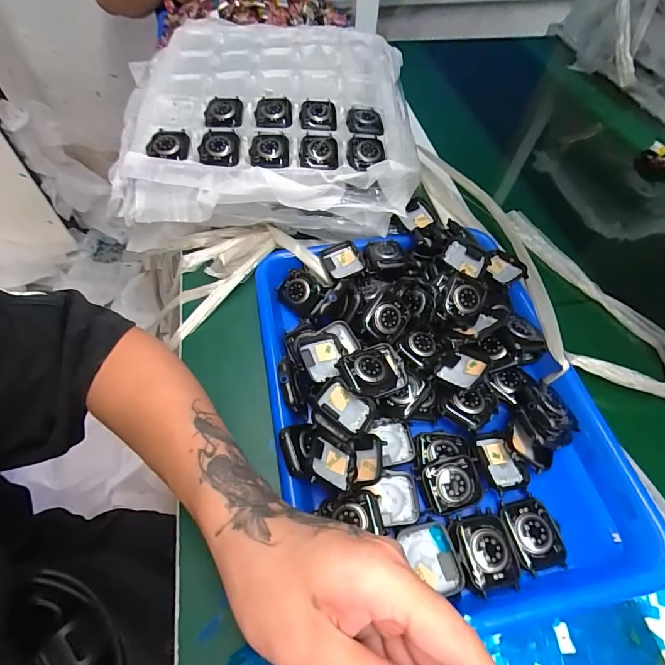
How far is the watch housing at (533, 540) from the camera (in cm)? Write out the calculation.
Edge pixels: (521, 500), (548, 569)
Real size ≈ 5.2 cm
Size in the image = √((548 - 521)² + (569 - 500)²) = 74 px
Focal length ≈ 400 px
Distance = focal length × real size / size in the image = 400 × 5.2 / 74 = 28.1 cm
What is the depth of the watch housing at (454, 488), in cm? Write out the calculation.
Edge pixels: (424, 493), (478, 475)
Real size ≈ 4.1 cm
Size in the image = √((478 - 424)² + (493 - 475)²) = 57 px
Distance = focal length × real size / size in the image = 400 × 4.1 / 57 = 28.8 cm
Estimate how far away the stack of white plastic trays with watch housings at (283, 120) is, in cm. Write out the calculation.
Edge pixels: (109, 174), (420, 172)
Real size ≈ 37.7 cm
Size in the image = √((420 - 109)² + (174 - 172)²) = 311 px
Distance = focal length × real size / size in the image = 400 × 37.7 / 311 = 48.5 cm
